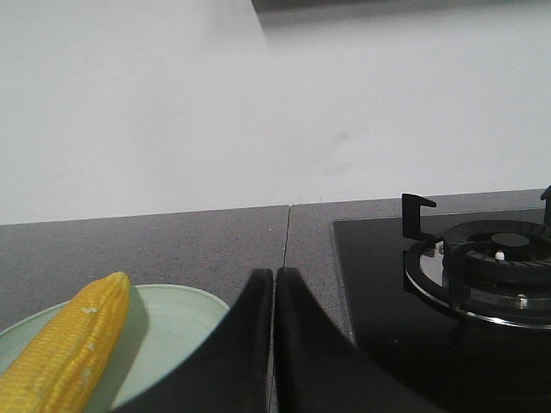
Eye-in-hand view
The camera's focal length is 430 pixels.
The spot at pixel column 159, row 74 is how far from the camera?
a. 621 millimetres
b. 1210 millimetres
a
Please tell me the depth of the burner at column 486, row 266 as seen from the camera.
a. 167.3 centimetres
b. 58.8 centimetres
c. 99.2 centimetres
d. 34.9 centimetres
d
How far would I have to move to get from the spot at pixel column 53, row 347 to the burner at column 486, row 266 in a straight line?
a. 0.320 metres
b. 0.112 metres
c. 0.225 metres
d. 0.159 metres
a
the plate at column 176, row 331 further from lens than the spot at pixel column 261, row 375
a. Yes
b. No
a
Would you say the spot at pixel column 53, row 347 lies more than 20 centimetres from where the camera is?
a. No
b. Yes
b
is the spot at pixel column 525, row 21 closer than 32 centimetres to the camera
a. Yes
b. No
b
